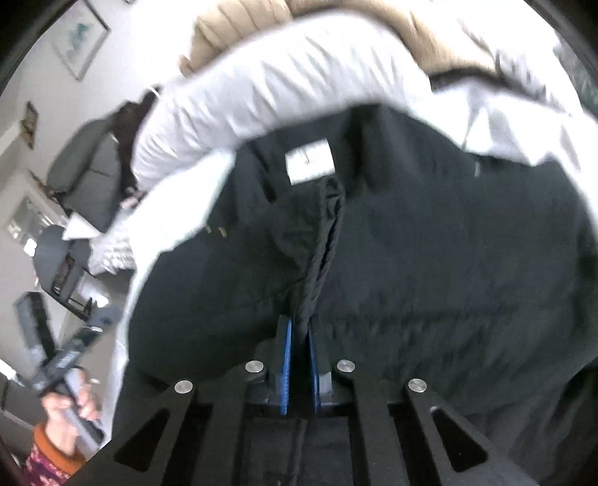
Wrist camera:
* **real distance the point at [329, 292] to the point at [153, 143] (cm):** 60
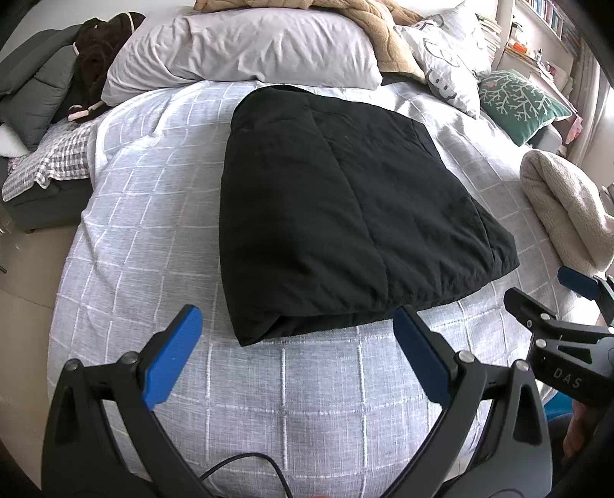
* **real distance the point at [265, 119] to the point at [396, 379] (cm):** 32
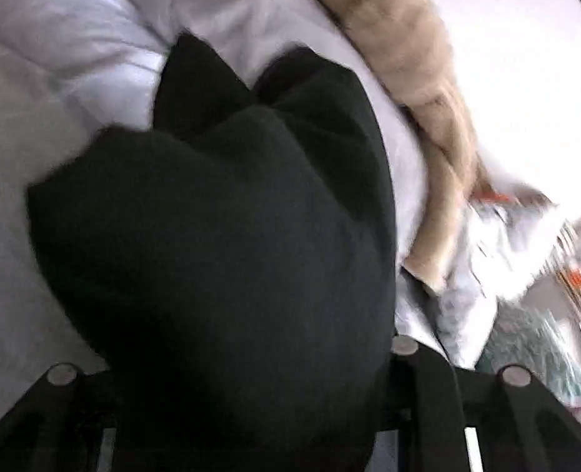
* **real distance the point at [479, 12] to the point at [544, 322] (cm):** 86
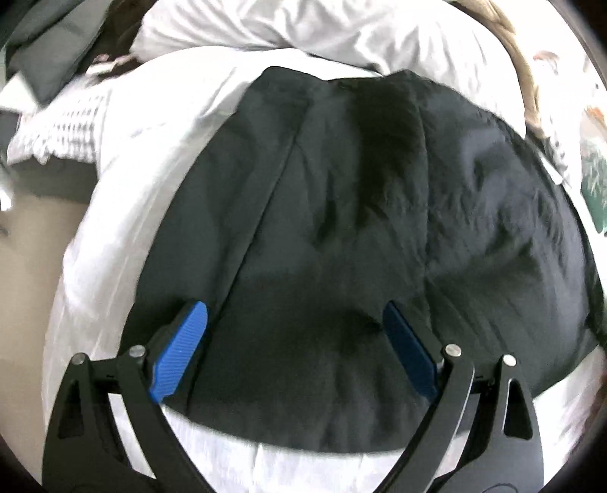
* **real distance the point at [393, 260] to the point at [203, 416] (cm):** 14
